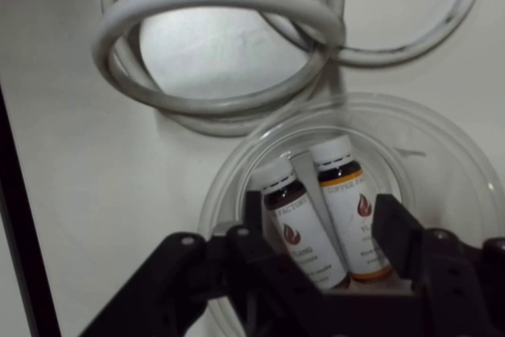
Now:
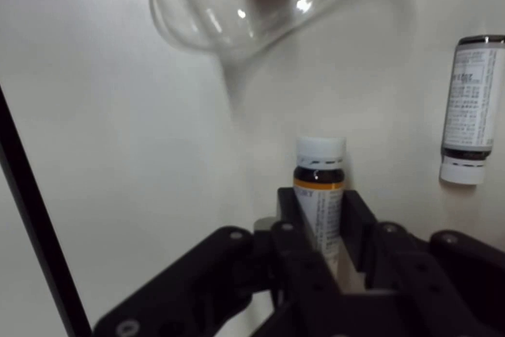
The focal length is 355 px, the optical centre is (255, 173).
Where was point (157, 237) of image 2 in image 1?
out of view
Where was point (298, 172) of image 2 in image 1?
moved
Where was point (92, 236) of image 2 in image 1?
out of view
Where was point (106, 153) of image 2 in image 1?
out of view
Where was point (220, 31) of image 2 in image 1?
hidden
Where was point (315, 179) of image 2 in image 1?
moved
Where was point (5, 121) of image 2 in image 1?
[49, 318]
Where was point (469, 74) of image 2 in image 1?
out of view
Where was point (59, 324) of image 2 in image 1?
out of view
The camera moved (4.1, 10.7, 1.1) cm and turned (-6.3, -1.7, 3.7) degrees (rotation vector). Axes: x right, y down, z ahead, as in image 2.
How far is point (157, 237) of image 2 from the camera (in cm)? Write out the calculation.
Match in image 1: out of view, so can't triangulate
Estimated depth ~ 23.6 cm
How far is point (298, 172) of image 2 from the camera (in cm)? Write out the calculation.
Match in image 1: it moved, so can't triangulate
Estimated depth ~ 17.0 cm
